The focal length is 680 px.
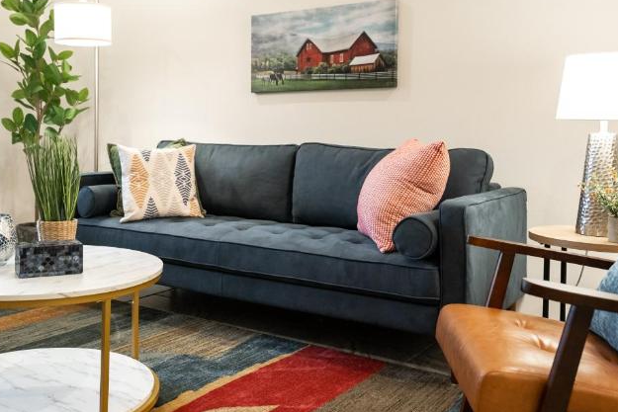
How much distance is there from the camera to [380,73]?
3.61 m

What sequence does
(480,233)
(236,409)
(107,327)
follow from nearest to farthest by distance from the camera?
1. (107,327)
2. (236,409)
3. (480,233)

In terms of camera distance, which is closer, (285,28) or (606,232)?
(606,232)

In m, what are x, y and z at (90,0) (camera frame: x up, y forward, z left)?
(1.47, 4.69, 1.56)

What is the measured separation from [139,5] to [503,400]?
3.78 m

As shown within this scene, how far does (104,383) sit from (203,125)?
8.62 ft

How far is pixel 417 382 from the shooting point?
246cm

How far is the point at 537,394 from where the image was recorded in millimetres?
1454

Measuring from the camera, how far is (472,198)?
2.61m

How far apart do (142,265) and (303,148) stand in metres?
1.63

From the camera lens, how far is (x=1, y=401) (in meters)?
1.95

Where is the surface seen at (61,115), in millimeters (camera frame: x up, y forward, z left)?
(598, 4318, 1627)

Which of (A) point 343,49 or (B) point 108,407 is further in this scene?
(A) point 343,49

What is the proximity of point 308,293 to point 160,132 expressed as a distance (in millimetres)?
2079

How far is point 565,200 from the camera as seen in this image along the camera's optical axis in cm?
326

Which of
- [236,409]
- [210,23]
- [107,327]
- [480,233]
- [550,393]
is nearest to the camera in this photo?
[550,393]

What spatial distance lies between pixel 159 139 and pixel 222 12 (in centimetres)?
94

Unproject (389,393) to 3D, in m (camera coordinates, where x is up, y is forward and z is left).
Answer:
(-0.64, 2.35, -0.27)

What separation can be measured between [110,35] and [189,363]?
224cm

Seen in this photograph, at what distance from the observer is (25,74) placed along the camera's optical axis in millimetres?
4364

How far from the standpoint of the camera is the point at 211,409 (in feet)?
6.94

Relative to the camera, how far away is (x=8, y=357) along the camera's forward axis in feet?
7.46

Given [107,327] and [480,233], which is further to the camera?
[480,233]
